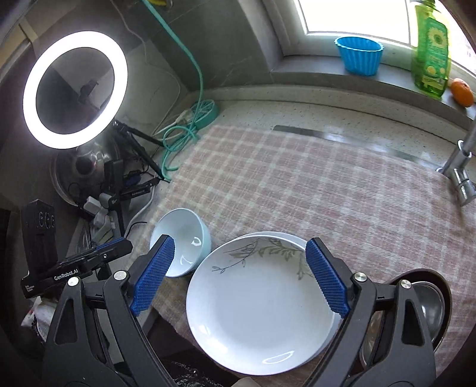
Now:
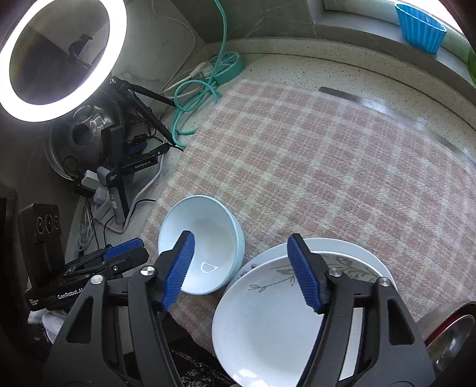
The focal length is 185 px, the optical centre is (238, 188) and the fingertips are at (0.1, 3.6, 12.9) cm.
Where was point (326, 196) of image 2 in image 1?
[270, 205]
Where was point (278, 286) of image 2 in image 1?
[234, 267]
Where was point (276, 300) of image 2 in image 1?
[234, 280]
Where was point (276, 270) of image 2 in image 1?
[228, 253]
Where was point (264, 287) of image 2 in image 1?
[224, 269]
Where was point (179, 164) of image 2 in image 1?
[167, 192]
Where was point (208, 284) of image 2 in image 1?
[181, 270]
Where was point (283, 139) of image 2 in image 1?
[241, 168]
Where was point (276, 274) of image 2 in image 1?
[230, 257]
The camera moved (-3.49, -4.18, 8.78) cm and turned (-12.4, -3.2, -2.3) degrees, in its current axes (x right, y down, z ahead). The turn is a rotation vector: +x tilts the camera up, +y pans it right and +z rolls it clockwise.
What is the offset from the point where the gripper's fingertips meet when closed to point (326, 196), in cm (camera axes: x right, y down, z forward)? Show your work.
Same point in image 1: (270, 205)
Lens distortion: too large to triangulate
Estimated depth ≈ 19.5 cm
Right of the camera ≈ 10.2 cm
Down from the camera ≈ 0.9 cm
From the fingertips = (right, down, depth) - fingertips = (10.2, 0.9, 19.5) - (0.1, 3.6, 12.9) = (10.1, -2.7, 6.6) cm
Would the fingertips close on that exact spot? no
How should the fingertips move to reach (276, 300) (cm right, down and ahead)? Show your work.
Same point in image 1: (234, 280)
Lens distortion: too large to triangulate
Estimated depth ≈ 15.9 cm
Right of the camera ≈ 3.9 cm
Down from the camera ≈ 11.3 cm
From the fingertips = (right, down, depth) - fingertips = (3.9, 11.3, 15.9) - (0.1, 3.6, 12.9) = (3.8, 7.7, 3.0) cm
Would the fingertips close on that exact spot? no
